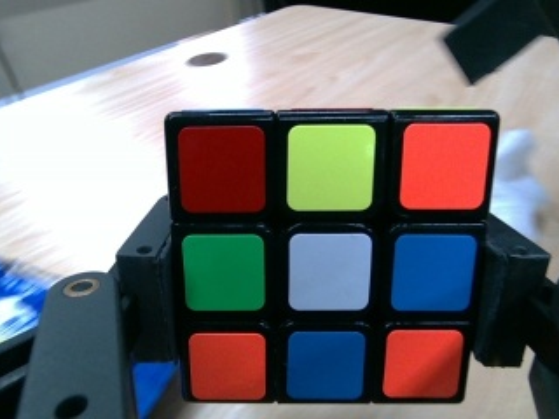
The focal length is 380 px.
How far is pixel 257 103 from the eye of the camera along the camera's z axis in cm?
34.7

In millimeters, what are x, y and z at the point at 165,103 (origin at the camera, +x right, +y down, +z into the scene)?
(-111, -103, 364)

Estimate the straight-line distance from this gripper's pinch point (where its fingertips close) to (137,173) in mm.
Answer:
199

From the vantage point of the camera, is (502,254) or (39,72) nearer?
(502,254)

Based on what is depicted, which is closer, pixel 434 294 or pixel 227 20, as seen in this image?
pixel 434 294

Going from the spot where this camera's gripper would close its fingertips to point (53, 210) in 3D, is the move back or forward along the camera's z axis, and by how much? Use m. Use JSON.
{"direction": "forward", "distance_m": 0.135}

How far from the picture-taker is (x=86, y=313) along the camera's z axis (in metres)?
0.062

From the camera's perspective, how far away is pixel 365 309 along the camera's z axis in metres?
0.078

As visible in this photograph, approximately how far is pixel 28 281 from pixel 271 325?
16.5 cm

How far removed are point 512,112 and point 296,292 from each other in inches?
11.81

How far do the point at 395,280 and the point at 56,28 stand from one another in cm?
165.2

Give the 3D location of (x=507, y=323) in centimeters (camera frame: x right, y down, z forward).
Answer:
(4.4, 2.2, 7.3)

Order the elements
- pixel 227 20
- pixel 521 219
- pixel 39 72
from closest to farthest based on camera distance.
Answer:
pixel 521 219 → pixel 39 72 → pixel 227 20

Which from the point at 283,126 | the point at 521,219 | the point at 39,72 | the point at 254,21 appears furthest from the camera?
the point at 39,72

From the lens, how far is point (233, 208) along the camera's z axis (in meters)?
0.074

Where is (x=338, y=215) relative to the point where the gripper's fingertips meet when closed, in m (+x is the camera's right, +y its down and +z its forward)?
(0.003, -0.005, -0.039)

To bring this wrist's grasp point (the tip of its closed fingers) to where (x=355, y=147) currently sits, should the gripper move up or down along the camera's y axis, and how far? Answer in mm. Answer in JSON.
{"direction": "up", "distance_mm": 18}

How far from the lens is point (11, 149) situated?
12.51 inches

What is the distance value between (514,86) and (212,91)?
0.277 meters

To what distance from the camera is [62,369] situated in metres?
0.050

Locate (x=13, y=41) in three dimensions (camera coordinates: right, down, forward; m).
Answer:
(-0.913, -0.578, 1.261)

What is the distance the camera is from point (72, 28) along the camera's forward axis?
1.376 m

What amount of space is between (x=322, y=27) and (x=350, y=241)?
0.511 m

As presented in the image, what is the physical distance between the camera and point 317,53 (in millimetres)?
437

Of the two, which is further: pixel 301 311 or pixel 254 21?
pixel 254 21

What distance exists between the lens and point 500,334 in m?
0.074

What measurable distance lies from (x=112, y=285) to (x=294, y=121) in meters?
0.046
